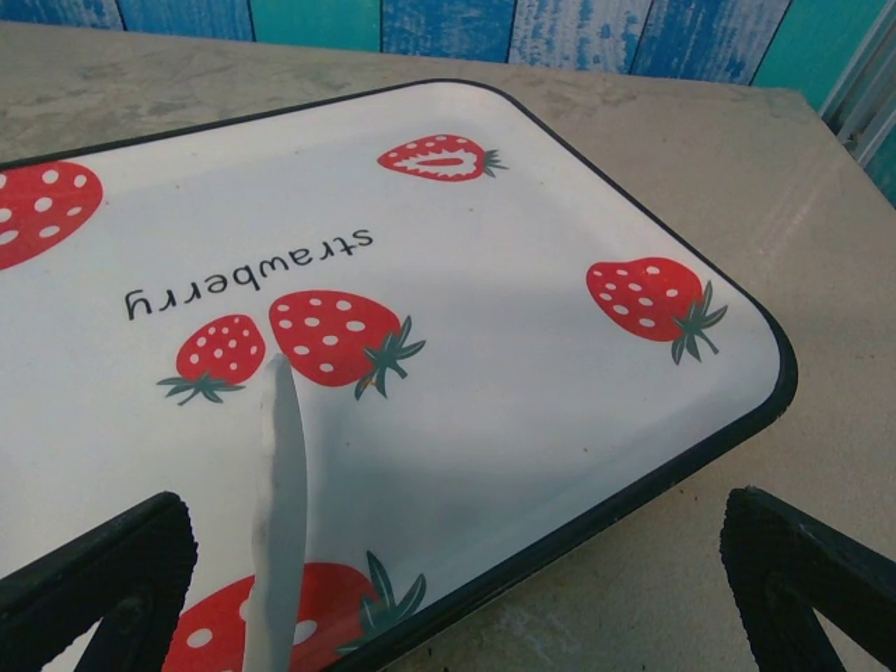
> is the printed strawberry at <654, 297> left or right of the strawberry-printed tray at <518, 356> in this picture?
right
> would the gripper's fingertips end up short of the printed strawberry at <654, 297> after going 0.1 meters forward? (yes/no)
Yes
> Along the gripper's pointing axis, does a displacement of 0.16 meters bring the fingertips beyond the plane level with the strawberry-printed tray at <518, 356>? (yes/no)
Yes
